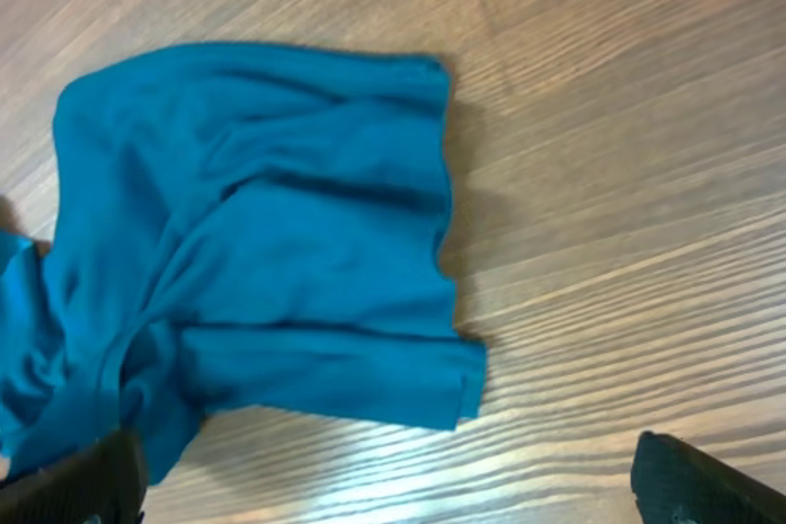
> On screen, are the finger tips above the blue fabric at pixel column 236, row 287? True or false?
false
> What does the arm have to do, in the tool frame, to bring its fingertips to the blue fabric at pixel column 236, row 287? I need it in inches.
left: 5.1 inches, down: 4.2 inches, forward: 11.1 inches
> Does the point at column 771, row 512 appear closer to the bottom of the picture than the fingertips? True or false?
true
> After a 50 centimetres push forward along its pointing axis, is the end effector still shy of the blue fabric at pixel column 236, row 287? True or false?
false
